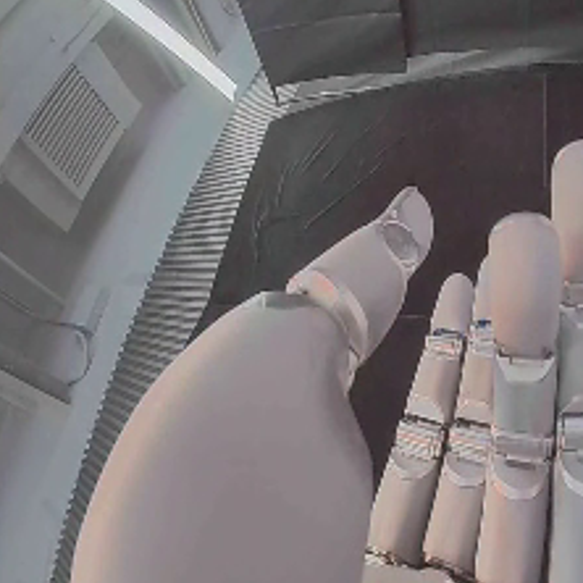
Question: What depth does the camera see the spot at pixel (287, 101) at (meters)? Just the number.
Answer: 1.60

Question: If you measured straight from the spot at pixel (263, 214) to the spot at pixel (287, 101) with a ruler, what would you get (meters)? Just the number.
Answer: 0.59

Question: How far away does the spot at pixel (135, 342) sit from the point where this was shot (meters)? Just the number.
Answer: 1.36

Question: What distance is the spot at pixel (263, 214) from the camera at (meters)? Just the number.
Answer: 1.27

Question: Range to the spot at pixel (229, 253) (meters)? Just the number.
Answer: 1.27

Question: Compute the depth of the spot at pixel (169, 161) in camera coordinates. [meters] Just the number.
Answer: 2.01

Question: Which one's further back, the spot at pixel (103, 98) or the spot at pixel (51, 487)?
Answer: spot at pixel (103, 98)

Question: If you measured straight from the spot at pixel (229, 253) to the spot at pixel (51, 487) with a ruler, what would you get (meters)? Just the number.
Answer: 1.10

